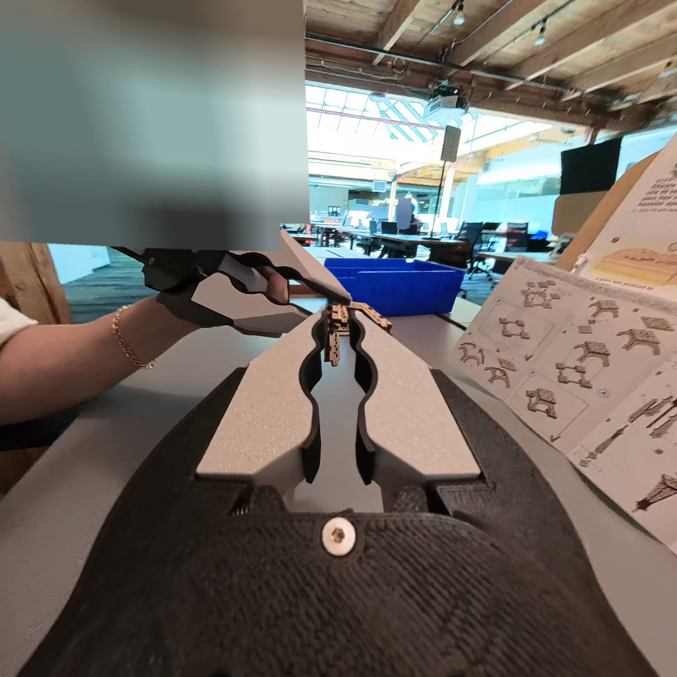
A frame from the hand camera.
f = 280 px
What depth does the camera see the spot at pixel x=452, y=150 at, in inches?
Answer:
I'd estimate 122 in.
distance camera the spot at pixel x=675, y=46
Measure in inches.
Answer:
Close to 145 in.
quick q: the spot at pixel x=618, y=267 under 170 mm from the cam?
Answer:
No
